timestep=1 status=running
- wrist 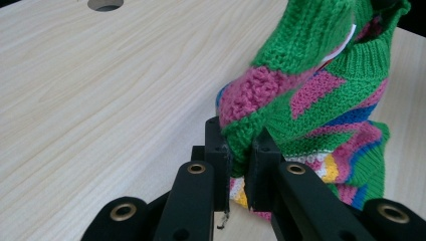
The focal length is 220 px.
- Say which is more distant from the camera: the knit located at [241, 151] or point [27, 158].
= point [27, 158]
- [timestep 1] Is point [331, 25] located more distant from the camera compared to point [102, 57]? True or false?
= false
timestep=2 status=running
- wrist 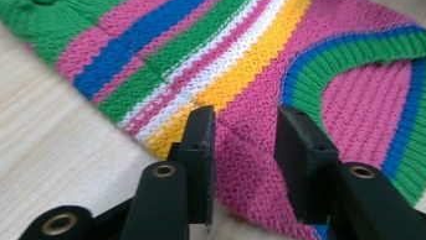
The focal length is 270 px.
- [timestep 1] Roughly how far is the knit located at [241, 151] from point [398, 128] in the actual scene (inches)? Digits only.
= 9.0
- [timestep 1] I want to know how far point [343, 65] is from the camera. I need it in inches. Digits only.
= 4.4
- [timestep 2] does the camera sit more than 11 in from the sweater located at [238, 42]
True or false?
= false
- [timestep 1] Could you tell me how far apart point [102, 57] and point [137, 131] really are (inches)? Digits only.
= 4.4
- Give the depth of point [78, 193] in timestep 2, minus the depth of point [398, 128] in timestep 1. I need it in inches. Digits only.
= -4.2
